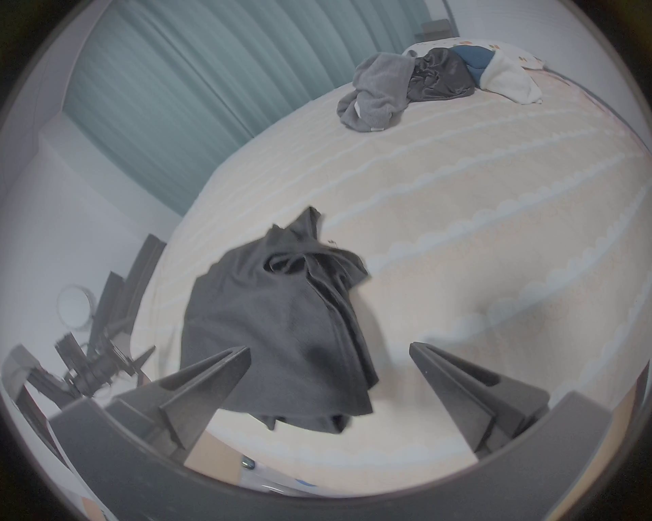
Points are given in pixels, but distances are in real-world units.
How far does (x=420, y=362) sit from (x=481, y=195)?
0.544 ft

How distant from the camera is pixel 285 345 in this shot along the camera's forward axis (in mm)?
140

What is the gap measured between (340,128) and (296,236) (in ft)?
1.091

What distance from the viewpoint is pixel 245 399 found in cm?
12.8

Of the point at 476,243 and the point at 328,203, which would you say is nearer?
the point at 476,243

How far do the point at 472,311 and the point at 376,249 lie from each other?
97mm

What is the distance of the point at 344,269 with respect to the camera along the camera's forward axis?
0.156 m

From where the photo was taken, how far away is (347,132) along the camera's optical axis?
1.058 ft

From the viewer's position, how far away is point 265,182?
38.9 centimetres

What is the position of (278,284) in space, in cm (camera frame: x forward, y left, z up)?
(16.8, 4.6, -2.3)

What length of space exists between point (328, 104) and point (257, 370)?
0.862 meters

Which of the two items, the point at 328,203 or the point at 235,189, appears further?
the point at 235,189

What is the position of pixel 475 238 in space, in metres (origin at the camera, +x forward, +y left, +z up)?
(0.120, -0.126, 0.019)

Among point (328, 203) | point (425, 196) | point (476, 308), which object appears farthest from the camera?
point (328, 203)

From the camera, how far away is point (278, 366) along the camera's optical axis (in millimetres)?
135

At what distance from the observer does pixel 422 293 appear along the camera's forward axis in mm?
125

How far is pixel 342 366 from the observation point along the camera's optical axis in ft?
0.386

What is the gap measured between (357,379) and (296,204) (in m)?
0.246

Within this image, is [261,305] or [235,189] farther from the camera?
[235,189]

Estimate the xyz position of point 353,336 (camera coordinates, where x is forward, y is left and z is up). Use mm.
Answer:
(128, -21, -58)

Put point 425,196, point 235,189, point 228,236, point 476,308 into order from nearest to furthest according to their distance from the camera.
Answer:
1. point 476,308
2. point 425,196
3. point 228,236
4. point 235,189

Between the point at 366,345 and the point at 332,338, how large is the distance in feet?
0.089

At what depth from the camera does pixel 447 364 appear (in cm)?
5.8
